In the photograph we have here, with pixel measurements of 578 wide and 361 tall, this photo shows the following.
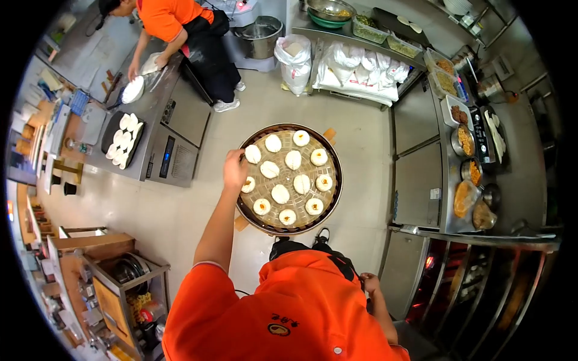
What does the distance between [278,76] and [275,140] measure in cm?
130.7

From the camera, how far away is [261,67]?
163.8 cm

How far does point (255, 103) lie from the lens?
165.5 cm

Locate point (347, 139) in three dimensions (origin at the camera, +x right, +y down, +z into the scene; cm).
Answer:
(52.5, -31.6, 155.4)

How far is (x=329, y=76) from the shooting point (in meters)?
1.32

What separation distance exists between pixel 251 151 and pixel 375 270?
150.8cm

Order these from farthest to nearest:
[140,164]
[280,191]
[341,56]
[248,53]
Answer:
[248,53] > [341,56] > [140,164] > [280,191]

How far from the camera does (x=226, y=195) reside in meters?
0.51

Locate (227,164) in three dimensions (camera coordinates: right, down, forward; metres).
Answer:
(-0.195, -0.035, 0.583)

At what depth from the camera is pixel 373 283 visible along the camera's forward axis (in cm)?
55.8

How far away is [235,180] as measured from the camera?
551 millimetres

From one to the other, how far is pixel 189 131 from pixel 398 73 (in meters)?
1.62

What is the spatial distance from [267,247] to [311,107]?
129.5 centimetres

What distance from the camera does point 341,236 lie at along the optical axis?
142.1 centimetres

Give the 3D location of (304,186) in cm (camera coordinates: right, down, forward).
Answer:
(6.0, 4.1, 67.5)

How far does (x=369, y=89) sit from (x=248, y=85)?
3.782ft

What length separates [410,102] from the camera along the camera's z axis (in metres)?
1.24

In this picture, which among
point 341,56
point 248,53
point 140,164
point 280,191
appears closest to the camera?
point 280,191

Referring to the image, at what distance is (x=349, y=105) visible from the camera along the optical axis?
1.64 m

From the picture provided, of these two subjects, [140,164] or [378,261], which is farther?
[378,261]

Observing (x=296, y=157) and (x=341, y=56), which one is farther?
(x=341, y=56)

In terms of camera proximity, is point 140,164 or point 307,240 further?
point 307,240

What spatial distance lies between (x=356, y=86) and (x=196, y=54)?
47.18 inches
